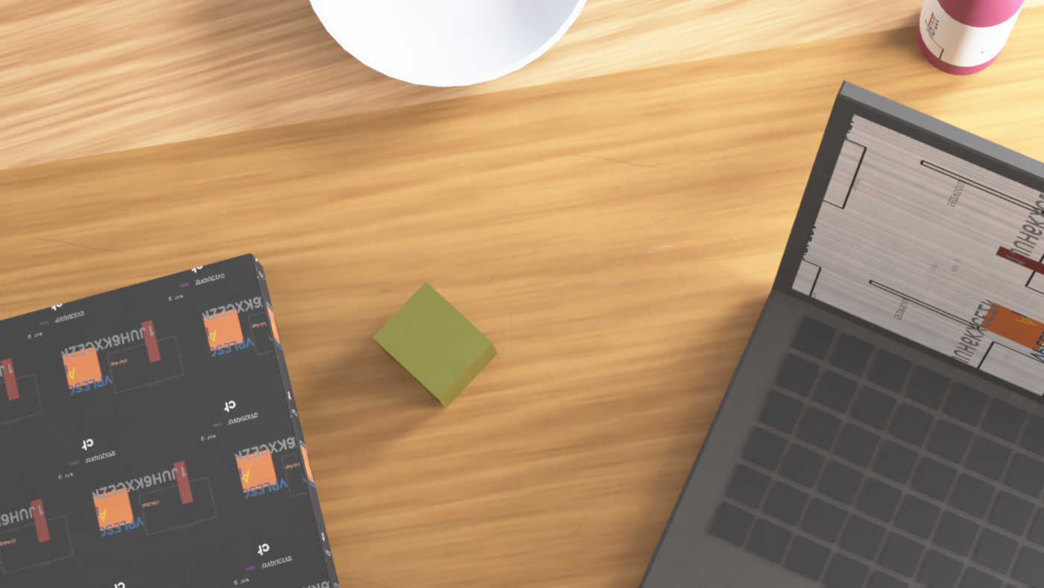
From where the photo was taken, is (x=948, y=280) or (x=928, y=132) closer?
(x=928, y=132)

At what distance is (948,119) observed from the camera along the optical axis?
1078mm

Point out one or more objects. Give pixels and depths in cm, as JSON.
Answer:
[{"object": "block", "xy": [435, 345], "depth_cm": 104.1}]

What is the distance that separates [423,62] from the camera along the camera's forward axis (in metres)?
1.08

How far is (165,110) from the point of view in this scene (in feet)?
3.62

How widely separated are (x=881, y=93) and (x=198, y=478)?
0.37 metres

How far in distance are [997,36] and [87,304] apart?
440mm

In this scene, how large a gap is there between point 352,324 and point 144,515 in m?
0.13

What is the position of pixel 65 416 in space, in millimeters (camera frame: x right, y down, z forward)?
(-213, 57, 1047)

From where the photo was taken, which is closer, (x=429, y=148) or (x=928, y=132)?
(x=928, y=132)

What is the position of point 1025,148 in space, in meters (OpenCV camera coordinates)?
(0.240, -0.069, 1.072)

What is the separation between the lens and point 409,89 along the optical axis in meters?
1.10

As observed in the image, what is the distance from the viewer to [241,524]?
3.382ft

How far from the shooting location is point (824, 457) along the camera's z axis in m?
1.04

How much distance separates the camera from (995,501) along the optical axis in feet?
3.37

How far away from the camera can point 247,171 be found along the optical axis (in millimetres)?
1095

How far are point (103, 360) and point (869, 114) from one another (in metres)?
0.38
